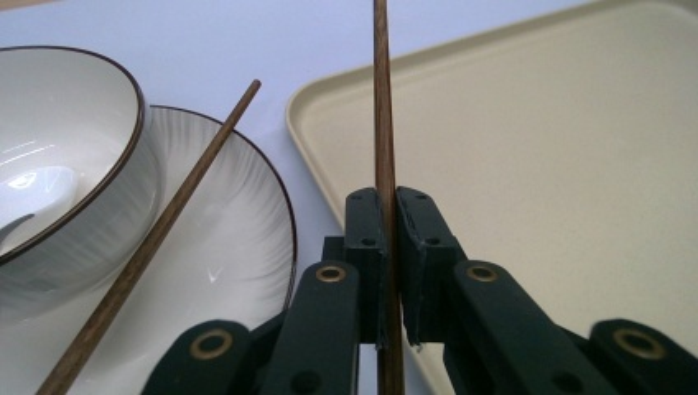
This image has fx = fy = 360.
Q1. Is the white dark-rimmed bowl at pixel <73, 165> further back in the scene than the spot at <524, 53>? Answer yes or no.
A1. No.

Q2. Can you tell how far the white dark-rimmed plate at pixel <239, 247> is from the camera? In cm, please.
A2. 17.0 cm.

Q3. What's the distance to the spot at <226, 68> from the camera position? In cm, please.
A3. 25.8 cm.

